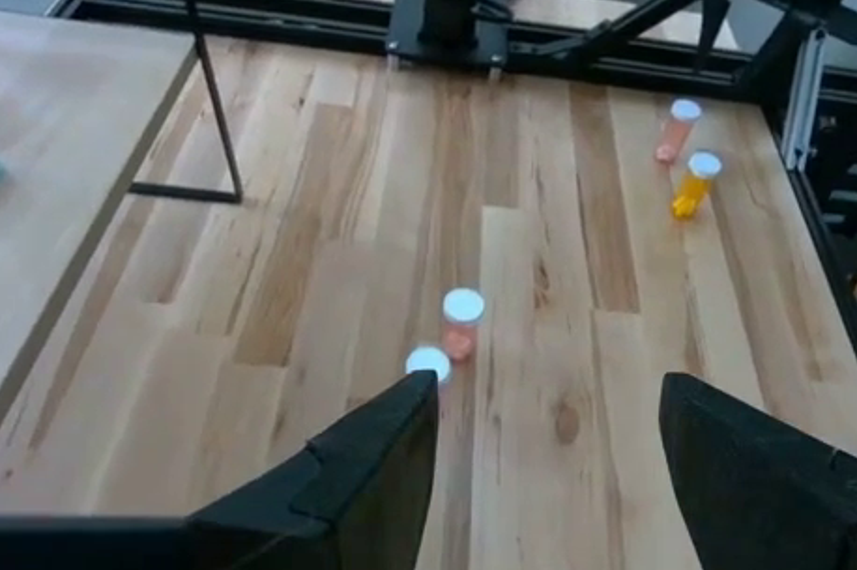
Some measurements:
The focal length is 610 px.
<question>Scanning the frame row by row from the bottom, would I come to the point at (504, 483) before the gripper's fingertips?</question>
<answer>Yes.</answer>
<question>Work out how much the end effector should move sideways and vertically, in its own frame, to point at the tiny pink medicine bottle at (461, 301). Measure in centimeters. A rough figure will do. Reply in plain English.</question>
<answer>The alignment correction needed for the tiny pink medicine bottle at (461, 301) in gripper coordinates is 4 cm left and 8 cm down.</answer>
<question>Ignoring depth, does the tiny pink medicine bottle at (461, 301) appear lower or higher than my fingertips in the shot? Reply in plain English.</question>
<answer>In the shot, the tiny pink medicine bottle at (461, 301) appears higher than the fingertips.</answer>
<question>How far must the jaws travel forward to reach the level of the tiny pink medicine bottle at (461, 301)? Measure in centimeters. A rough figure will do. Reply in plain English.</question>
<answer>The along-axis distance from the fingertips to the tiny pink medicine bottle at (461, 301) works out to 28 cm.</answer>
